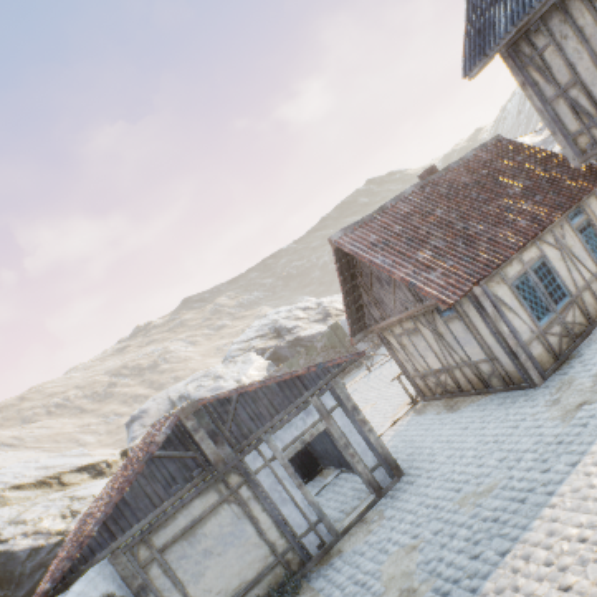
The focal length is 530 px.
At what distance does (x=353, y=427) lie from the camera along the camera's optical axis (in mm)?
12945

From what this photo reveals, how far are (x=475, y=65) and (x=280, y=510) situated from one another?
1063 centimetres

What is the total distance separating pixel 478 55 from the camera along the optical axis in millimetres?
10695

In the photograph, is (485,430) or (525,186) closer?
(485,430)

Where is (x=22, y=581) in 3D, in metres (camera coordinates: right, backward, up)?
(-9.05, -20.07, -9.54)

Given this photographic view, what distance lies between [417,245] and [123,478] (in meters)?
8.91

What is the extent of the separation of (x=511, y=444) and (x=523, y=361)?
2.39 m

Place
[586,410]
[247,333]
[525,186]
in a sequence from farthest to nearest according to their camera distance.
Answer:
1. [247,333]
2. [525,186]
3. [586,410]

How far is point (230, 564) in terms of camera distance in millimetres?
11592

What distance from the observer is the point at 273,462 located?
1228 centimetres

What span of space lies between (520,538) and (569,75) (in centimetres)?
857

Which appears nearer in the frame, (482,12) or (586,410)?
(586,410)

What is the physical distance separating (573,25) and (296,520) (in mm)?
11679

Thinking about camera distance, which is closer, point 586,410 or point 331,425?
point 586,410

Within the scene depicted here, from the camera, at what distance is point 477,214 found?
46.6 ft

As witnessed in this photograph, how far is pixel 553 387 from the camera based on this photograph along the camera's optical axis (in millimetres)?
11578

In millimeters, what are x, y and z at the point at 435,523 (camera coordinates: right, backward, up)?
(2670, -9894, -4279)

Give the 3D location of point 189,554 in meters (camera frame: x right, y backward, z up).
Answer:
(-2.09, -11.44, -5.19)

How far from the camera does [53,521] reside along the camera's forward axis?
21906 mm

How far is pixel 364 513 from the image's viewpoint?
12491 mm

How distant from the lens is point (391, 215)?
49.3ft

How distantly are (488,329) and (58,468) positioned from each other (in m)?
22.6

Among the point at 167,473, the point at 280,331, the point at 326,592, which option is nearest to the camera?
the point at 326,592
